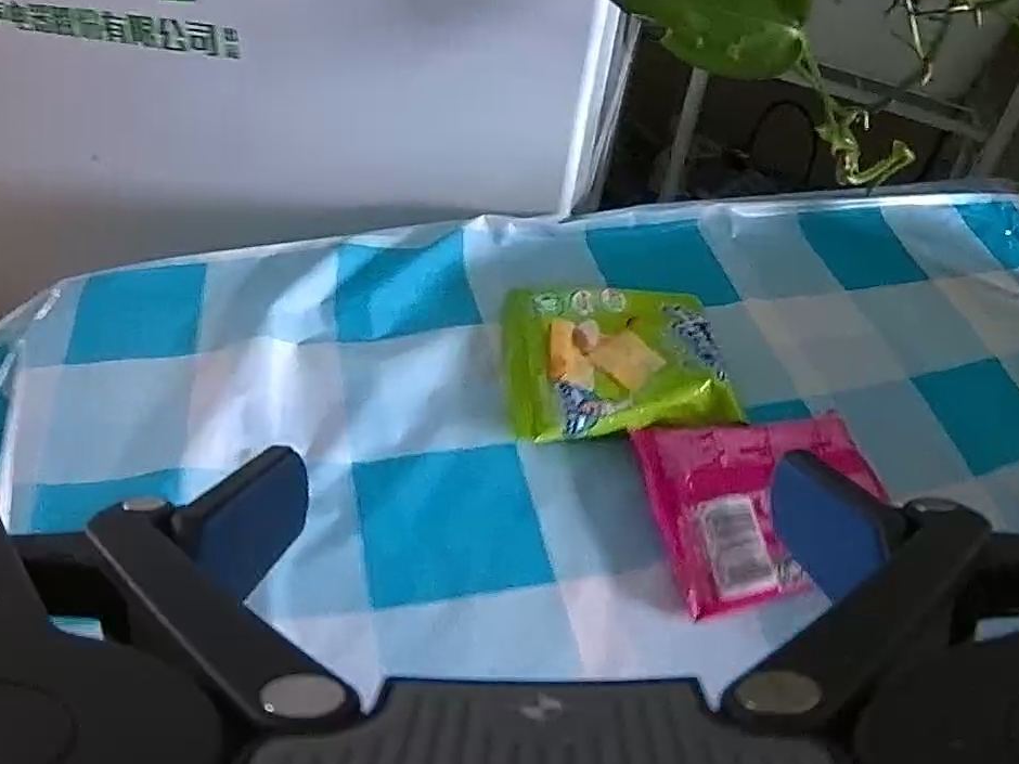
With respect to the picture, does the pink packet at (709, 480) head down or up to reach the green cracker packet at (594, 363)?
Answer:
up
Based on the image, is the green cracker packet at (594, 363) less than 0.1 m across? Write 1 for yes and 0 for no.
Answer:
1
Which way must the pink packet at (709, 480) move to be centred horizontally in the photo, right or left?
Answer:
left
